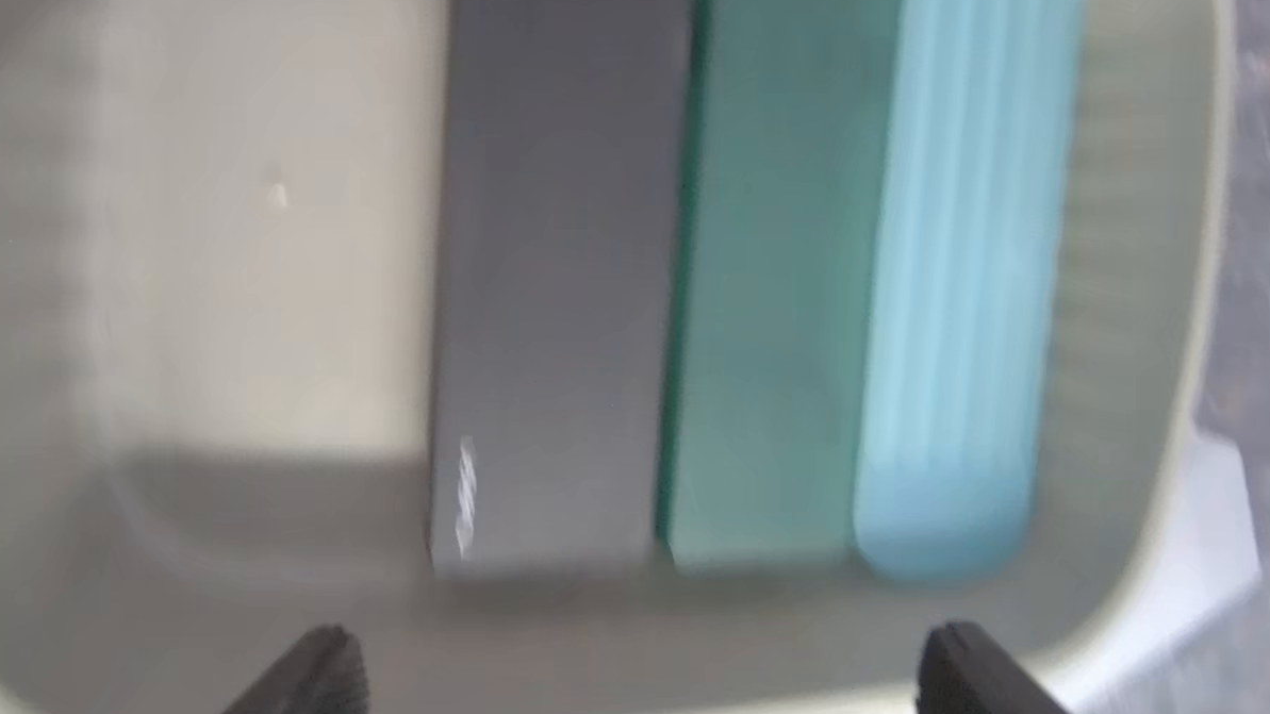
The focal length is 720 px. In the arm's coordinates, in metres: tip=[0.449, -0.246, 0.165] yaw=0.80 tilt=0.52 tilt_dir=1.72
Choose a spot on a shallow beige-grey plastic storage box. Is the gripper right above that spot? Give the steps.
Shallow beige-grey plastic storage box: at (149, 108)
Spot straight below the gripper: (493, 416)
Offset right in the image: about -0.090 m
Offset up in the image: about 0.083 m
Image right, in the arm's axes = (cos(yaw), sin(yaw)) = (cos(0.80), sin(0.80)) = (0.697, 0.717)
Image up, in the arm's axes = (-sin(yaw), cos(yaw)) = (-0.717, 0.697)
Move = offset right * image right + offset up * image up = -0.090 * (0.697, 0.717) + 0.083 * (-0.717, 0.697) = (-0.122, -0.007) m
Goal = tip + move = (0.449, -0.246) + (-0.122, -0.007) = (0.327, -0.253) m
Length of the move = sqrt((-0.122)^2 + (-0.007)^2) = 0.122 m
Lined up (within 0.02 m)? 0.122 >= 0.02, so no
